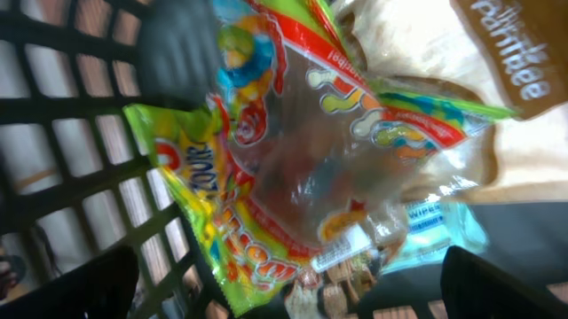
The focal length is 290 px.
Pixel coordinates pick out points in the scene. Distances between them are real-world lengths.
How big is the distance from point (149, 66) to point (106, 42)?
34 mm

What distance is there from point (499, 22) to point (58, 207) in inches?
8.12

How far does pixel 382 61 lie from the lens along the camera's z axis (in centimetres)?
14.9

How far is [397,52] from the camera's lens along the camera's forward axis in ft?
0.478

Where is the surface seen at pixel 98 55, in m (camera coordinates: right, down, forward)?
(-0.099, -0.056, 0.151)

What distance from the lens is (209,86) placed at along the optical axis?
19.4cm

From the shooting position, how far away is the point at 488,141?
0.139m

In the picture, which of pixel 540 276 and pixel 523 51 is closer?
pixel 523 51

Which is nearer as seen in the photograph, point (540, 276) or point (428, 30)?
point (428, 30)

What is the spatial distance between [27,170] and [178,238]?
0.094 m

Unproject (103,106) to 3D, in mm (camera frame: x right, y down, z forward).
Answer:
(-95, -28, 149)

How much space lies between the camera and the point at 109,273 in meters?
0.080

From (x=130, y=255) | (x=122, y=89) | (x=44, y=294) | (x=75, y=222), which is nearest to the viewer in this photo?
(x=44, y=294)

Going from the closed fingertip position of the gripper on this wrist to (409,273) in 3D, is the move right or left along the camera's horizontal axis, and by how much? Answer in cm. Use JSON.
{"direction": "right", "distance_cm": 8.2}

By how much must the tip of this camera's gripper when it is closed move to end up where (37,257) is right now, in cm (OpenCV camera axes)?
(-9.1, 0.2, 1.0)

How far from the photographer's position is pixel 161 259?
16.6cm

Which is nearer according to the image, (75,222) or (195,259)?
(75,222)

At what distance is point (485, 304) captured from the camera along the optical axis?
0.226 feet

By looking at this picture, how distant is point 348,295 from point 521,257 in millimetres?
124

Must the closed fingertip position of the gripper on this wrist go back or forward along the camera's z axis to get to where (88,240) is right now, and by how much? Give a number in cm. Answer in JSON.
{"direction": "forward", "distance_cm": 3.0}

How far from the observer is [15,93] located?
0.111 metres

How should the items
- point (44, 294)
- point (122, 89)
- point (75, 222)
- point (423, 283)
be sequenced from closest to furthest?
point (44, 294) → point (75, 222) → point (122, 89) → point (423, 283)

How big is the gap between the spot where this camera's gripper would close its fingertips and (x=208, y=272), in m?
0.128

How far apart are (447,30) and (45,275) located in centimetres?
19.8

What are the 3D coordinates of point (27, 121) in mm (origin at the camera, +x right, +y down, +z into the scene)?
(-101, -15, 112)

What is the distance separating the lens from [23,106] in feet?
0.367

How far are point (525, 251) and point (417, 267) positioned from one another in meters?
0.081
